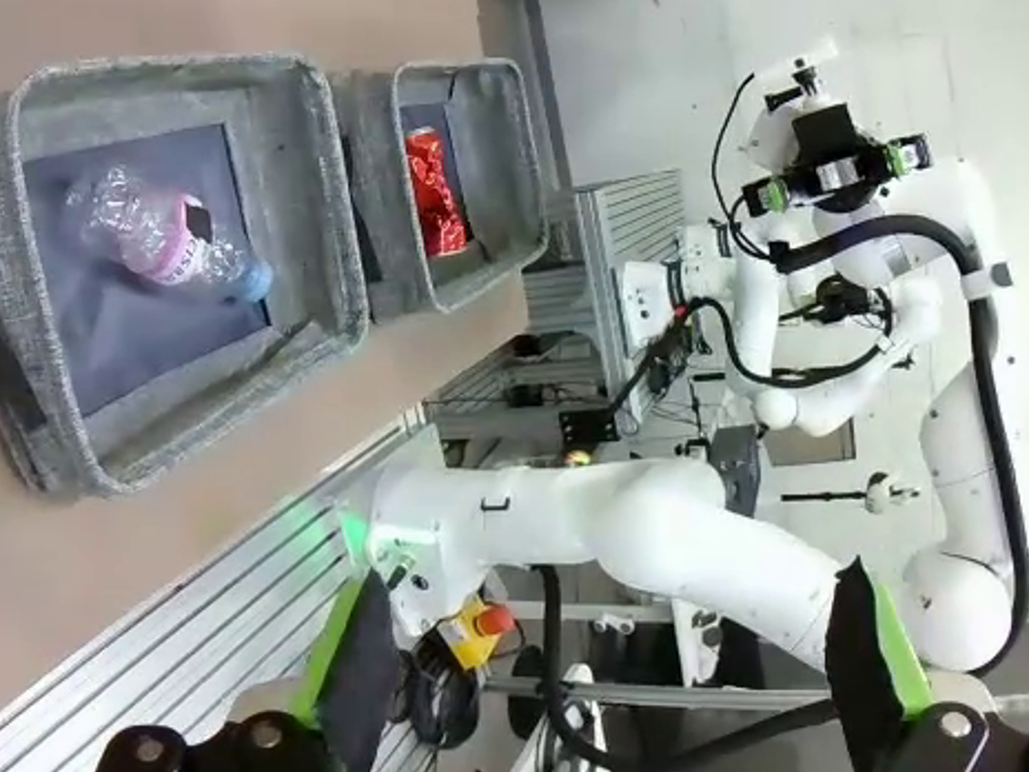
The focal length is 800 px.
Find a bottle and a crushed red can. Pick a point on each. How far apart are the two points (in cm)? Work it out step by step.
Bottle: at (138, 225), depth ≈ 41.5 cm
Crushed red can: at (449, 231), depth ≈ 75.7 cm
Offset across the image ≈ 14.5 cm
Depth offset = 75.7 - 41.5 = 34.2 cm
Total distance = sqrt(offset across the image^2 + depth offset^2) = sqrt(14.5^2 + 34.2^2) = 37.1 cm
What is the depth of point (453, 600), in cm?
94.6
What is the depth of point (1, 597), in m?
0.357
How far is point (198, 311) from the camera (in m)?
0.516
